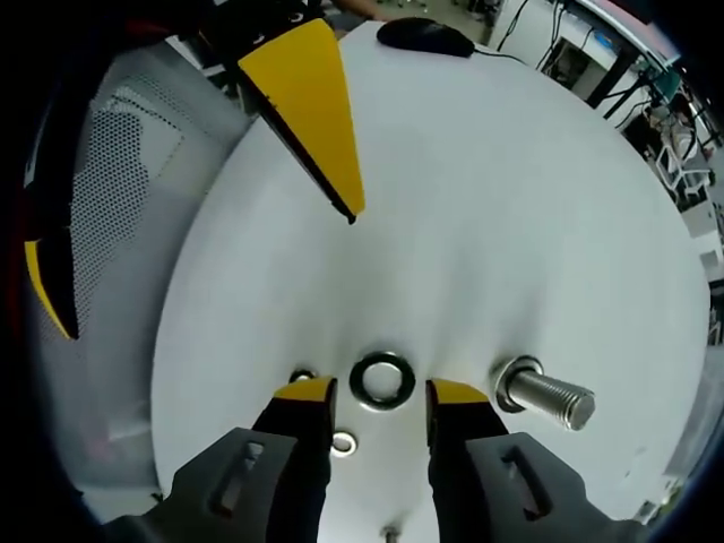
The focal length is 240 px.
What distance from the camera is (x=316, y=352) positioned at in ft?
0.415

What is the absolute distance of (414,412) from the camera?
119 millimetres

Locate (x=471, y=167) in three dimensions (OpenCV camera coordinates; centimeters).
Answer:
(6.9, -7.4, 14.3)

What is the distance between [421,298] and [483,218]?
65 millimetres

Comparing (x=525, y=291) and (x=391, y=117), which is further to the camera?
(x=391, y=117)

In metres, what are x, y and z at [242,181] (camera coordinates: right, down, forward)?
(-0.093, -0.069, 0.147)

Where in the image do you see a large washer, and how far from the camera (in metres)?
(381, 379), 0.123 metres

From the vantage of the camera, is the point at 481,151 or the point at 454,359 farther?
the point at 481,151

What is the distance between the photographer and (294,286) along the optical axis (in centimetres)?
13.3

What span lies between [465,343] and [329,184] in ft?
0.375

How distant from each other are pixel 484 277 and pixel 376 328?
0.229ft

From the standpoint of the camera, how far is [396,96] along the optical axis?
15.6 centimetres

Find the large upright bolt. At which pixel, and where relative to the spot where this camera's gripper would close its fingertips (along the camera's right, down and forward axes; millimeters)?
(543, 391), offset (73, -10, -48)

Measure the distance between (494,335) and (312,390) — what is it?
104 mm

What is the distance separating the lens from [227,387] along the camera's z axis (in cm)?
12.3

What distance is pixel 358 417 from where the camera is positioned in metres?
0.119

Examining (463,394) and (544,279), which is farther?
(544,279)

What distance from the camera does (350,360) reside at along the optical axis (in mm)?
125

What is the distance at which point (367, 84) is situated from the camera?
0.161 m
